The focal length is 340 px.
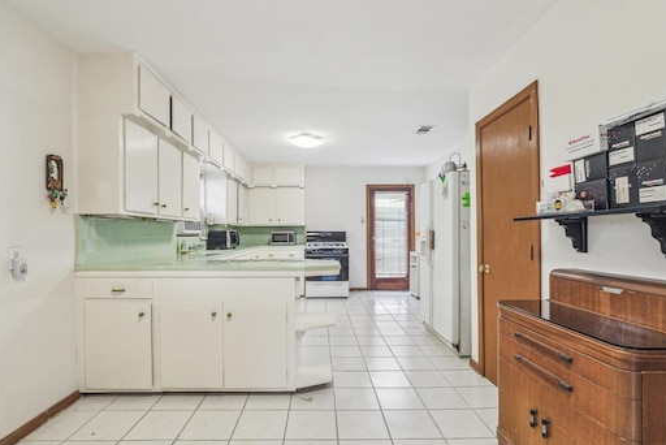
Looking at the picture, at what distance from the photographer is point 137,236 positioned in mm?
3097

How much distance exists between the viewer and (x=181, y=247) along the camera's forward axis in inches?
158

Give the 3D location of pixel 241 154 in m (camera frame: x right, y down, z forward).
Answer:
(-1.43, -1.05, 5.34)

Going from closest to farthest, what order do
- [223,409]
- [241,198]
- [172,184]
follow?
[223,409], [172,184], [241,198]

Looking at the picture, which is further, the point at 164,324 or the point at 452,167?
the point at 452,167

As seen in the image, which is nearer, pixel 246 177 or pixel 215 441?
pixel 215 441

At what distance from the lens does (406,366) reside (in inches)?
117

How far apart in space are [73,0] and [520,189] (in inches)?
114

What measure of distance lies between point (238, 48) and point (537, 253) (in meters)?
2.38

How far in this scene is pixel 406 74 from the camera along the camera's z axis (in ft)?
9.29

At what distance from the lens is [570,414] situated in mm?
1219

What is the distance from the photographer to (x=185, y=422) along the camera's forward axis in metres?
2.08

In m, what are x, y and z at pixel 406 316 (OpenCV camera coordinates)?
(1.03, 1.33, 4.75)

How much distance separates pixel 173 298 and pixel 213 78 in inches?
70.3

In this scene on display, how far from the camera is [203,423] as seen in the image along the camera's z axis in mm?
2063

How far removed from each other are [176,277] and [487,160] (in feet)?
8.34

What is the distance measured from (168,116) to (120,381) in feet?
6.93

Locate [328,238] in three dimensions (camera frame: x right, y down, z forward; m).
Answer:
(-0.09, 0.32, 6.41)

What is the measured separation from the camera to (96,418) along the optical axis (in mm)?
2121

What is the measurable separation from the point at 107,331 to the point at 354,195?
193 inches

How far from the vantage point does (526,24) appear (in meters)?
2.18

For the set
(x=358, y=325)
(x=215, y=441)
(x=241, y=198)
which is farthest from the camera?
(x=241, y=198)

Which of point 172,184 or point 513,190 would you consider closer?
point 513,190
